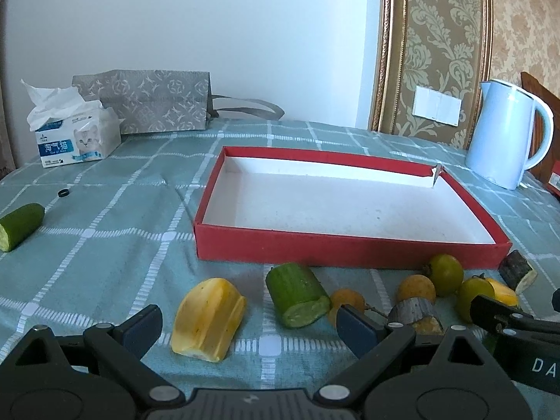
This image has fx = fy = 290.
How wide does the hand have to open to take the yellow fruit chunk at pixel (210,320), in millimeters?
about 37 millimeters
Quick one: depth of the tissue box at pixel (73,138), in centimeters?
about 37.8 centimeters
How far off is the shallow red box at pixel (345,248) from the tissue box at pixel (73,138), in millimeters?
about 424 millimeters
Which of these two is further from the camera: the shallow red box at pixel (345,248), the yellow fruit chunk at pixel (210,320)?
the shallow red box
